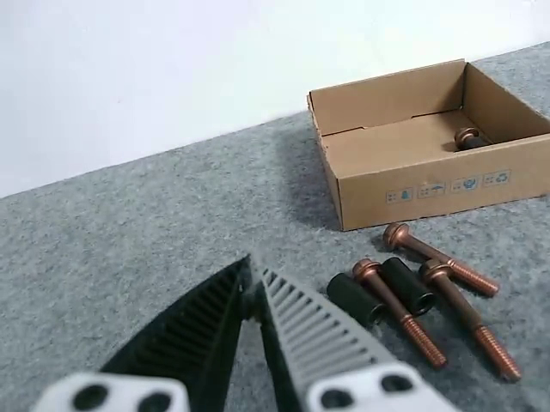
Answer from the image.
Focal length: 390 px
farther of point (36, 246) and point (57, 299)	point (36, 246)
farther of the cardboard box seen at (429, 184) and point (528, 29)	point (528, 29)
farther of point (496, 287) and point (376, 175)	point (376, 175)
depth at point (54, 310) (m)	0.279
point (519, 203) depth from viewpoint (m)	0.271
